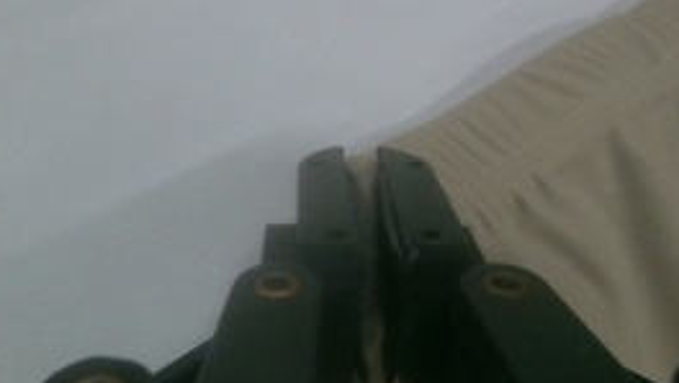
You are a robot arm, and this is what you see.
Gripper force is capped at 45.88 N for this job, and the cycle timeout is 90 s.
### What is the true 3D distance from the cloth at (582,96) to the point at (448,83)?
0.034m.

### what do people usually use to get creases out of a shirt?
an iron

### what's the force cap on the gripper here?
The gripper force is capped at 45.88 N.

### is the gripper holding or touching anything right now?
It looks to be at the gathered edge of the beige fabric, with some of it between the fingers.

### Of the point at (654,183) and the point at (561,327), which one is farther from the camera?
The point at (654,183).

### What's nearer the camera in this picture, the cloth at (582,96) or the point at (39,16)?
The point at (39,16).

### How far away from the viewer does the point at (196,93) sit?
0.124m.

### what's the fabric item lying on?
a plain pale surface

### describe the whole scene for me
A dark two-fingered gripper reaches in from the bottom of the view, at the edge of a beige fabric item with a gathered band. The fabric lies on a plain pale surface, and the picture is a bit hazy.

